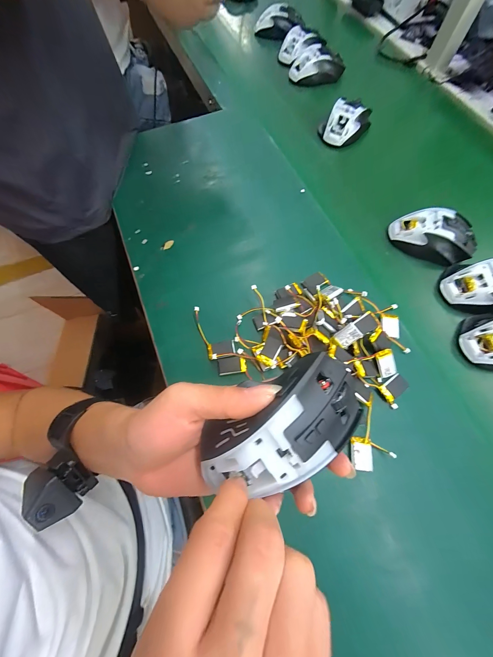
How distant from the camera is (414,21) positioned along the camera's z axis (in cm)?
61.6

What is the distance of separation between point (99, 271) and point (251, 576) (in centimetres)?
53.6

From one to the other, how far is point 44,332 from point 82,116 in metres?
1.243

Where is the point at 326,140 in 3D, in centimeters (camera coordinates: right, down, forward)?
(14.9, -34.4, 48.0)

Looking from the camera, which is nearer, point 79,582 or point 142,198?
point 79,582

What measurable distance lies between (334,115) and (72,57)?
1.289ft

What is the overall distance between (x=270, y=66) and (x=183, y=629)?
89.3 cm

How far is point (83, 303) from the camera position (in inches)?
28.59

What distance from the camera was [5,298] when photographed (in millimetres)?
1248

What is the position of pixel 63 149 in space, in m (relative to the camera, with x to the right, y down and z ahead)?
(-0.235, -0.231, 0.344)

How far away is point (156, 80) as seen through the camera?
2.542 feet

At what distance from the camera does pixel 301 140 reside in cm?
51.3

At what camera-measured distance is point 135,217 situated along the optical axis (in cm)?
41.1

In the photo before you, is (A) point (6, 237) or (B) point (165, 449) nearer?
(B) point (165, 449)

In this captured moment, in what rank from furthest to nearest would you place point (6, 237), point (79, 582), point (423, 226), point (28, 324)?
point (6, 237), point (28, 324), point (423, 226), point (79, 582)

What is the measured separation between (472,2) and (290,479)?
33.65 inches

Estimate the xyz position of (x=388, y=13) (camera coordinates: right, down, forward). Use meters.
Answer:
(0.350, -0.771, 0.647)

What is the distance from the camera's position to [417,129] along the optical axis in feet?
2.125

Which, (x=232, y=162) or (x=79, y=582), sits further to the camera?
(x=232, y=162)

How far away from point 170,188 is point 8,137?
199mm

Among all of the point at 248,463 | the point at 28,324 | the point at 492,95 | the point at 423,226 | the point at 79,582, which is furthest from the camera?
the point at 28,324

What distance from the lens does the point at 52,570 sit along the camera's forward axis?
233 millimetres

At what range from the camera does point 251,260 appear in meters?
0.377
